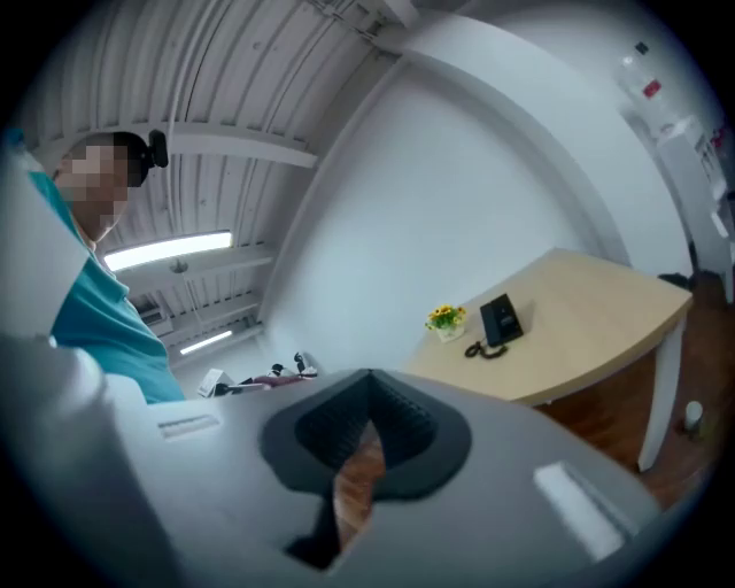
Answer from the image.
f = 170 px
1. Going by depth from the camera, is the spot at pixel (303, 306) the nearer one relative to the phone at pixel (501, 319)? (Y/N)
N
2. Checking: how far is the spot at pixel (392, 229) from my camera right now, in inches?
54 in
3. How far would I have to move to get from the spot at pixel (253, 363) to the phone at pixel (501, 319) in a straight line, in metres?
5.21 m
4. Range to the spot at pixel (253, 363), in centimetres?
387 cm
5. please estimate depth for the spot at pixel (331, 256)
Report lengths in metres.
1.87 m
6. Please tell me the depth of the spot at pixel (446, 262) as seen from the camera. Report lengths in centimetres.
119 cm
